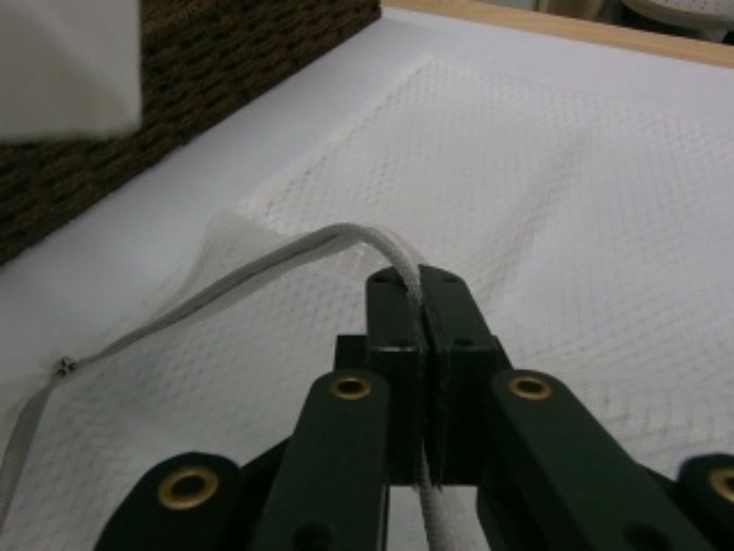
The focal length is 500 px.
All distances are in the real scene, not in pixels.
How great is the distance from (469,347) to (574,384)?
12.4 cm

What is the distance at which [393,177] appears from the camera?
27.1 cm

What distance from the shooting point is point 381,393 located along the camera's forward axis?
70 mm

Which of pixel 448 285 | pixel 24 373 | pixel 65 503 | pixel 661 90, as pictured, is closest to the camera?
pixel 448 285

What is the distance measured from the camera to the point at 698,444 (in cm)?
16.3

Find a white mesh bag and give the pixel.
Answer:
[592, 230]

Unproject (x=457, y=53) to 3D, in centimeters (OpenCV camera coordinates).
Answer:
(6.5, -15.9, 35.8)

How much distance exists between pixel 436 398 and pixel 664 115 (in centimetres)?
28.2

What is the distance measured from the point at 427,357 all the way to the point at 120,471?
0.482ft

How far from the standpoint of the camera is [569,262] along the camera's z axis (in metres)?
0.219

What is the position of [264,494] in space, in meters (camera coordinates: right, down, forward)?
(-0.013, 0.027, 0.062)

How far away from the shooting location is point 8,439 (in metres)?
0.189

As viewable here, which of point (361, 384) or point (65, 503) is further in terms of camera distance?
point (65, 503)

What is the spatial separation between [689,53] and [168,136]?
0.352 m

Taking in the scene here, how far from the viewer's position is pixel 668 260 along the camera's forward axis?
21.5 centimetres

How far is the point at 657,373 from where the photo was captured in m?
0.181

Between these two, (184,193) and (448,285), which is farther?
(184,193)

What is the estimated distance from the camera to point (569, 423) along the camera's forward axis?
0.063 metres
